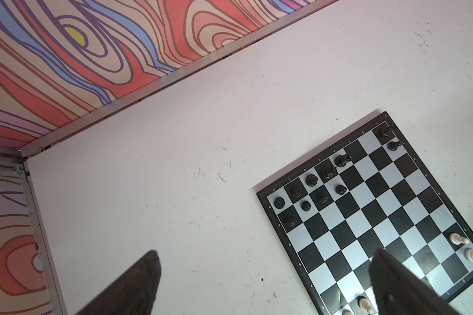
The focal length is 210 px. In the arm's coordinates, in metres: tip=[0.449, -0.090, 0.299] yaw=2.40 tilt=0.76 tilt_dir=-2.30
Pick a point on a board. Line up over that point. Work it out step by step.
Board: at (368, 213)
Going straight down, the gripper lands at: (263, 226)
Offset right in the picture ≈ 0.176 m
Offset up in the picture ≈ 0.018 m
Picture right, in the arm's axes = (cos(yaw), sin(yaw)) = (cos(2.40), sin(2.40)) = (-0.737, 0.675)
Picture up, in the arm's axes = (-sin(yaw), cos(yaw)) = (-0.675, -0.737)
Move = offset right × picture right + offset up × picture up = 0.176 × (-0.737, 0.675) + 0.018 × (-0.675, -0.737) = (-0.142, 0.106) m
Target = tip + move = (0.449, -0.090) + (-0.142, 0.106) = (0.307, 0.016) m
Distance to move = √((-0.142)² + 0.106²) = 0.177 m
Lined up already (within 0.02 m)? 0.177 ≥ 0.02, so no
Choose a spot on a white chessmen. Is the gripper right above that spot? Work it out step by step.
White chessmen: at (363, 305)
Going straight down, the gripper lands at: (263, 226)
Offset right in the picture ≈ 0.151 m
Offset up in the picture ≈ -0.106 m
Picture right, in the arm's axes = (cos(yaw), sin(yaw)) = (cos(2.40), sin(2.40)) = (-0.737, 0.675)
Picture up, in the arm's axes = (-sin(yaw), cos(yaw)) = (-0.675, -0.737)
Move = offset right × picture right + offset up × picture up = 0.151 × (-0.737, 0.675) + (-0.106) × (-0.675, -0.737) = (-0.040, 0.180) m
Target = tip + move = (0.449, -0.090) + (-0.040, 0.180) = (0.409, 0.090) m
Distance to move = √((-0.040)² + 0.180²) = 0.184 m
Lined up (within 0.02 m)? 0.184 ≥ 0.02, so no
